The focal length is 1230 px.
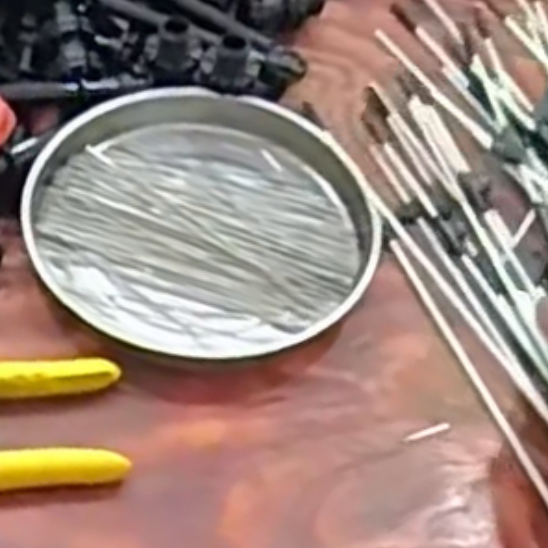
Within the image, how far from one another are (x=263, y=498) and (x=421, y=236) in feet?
0.455

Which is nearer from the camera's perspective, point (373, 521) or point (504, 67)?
point (373, 521)

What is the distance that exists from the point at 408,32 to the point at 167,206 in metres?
0.165

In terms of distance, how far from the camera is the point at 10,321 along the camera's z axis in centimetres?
45.3

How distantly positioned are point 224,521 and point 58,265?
0.408 ft

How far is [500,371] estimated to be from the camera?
467 millimetres

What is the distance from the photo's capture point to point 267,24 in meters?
0.554

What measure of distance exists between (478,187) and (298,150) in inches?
2.95

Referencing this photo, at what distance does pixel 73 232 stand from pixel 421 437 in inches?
6.08

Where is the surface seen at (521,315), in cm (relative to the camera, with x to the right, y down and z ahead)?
(9.4, 1.6, 48.2)

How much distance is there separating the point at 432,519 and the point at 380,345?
7.4 cm

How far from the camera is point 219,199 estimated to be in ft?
1.634

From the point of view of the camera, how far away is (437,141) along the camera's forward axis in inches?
20.85

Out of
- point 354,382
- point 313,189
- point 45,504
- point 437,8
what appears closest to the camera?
point 45,504

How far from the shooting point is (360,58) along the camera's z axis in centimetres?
57.0

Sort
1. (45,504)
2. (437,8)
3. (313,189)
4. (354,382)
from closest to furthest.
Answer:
(45,504) → (354,382) → (313,189) → (437,8)

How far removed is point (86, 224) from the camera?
0.480 meters

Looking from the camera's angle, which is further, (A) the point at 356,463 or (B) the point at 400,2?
(B) the point at 400,2

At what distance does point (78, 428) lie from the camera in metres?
0.426

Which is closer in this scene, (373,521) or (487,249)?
(373,521)

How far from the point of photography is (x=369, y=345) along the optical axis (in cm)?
46.6

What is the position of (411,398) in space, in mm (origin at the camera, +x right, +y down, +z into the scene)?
(50, 46, 452)

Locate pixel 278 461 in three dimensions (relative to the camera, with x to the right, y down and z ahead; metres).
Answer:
(0.002, 0.066, 0.429)
